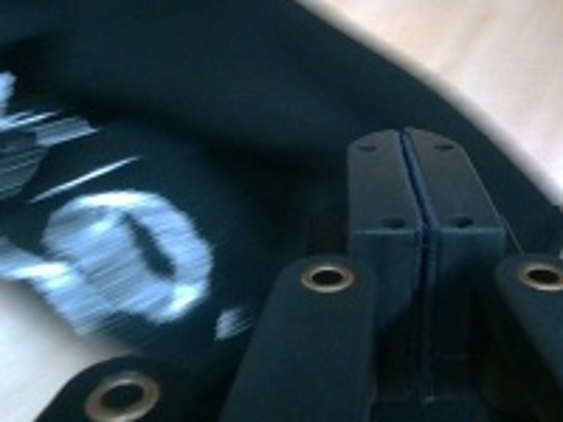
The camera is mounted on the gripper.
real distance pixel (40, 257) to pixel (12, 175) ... 2.5 centimetres.
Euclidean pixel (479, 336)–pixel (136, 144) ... 7.1 centimetres.
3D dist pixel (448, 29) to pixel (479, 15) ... 1.2 centimetres.
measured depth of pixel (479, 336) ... 7.9 centimetres.
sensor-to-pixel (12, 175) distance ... 11.1 centimetres.
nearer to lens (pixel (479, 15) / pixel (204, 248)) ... Pixel (204, 248).
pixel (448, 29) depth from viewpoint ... 17.0 centimetres.
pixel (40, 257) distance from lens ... 13.1 centimetres.
